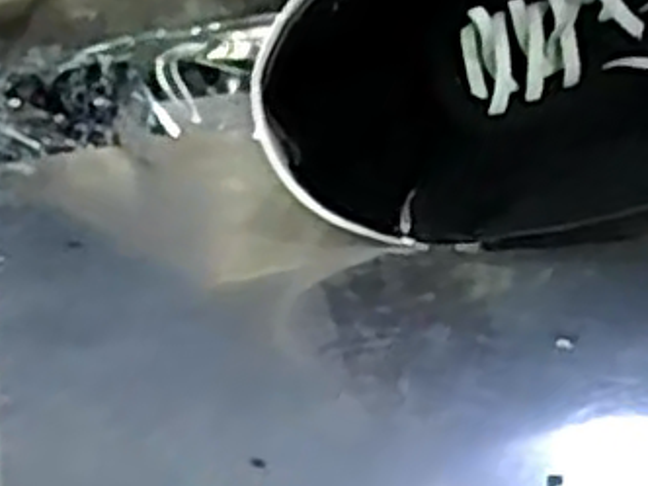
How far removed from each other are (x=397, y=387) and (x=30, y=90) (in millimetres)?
247

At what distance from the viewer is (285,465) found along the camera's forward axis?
1.270 ft

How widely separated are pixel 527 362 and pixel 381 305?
0.058 meters

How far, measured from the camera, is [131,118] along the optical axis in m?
0.532

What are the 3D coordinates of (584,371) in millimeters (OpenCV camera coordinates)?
(88, 44, 409)

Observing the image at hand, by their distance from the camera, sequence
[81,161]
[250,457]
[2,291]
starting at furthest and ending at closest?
[81,161] → [2,291] → [250,457]

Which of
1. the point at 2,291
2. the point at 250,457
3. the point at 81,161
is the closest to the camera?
the point at 250,457

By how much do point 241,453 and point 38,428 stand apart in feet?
0.229

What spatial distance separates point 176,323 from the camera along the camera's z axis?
452 mm

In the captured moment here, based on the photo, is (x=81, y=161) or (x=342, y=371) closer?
(x=342, y=371)

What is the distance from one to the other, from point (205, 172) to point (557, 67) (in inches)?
6.02

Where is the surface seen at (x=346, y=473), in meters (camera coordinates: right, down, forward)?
(0.007, 0.071, 0.384)

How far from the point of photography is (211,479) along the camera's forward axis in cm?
38.7

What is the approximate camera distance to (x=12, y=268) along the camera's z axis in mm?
476

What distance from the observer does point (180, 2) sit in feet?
1.883

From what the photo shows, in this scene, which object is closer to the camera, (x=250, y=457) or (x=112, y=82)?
(x=250, y=457)

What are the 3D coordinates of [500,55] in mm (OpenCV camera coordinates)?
(71, -76, 486)

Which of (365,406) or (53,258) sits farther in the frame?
(53,258)

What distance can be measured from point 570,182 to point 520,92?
0.046 metres

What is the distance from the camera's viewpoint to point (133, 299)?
461mm

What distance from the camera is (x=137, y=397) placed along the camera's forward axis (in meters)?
0.420

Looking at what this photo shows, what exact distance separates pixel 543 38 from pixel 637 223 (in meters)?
0.085

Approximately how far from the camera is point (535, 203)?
469 millimetres
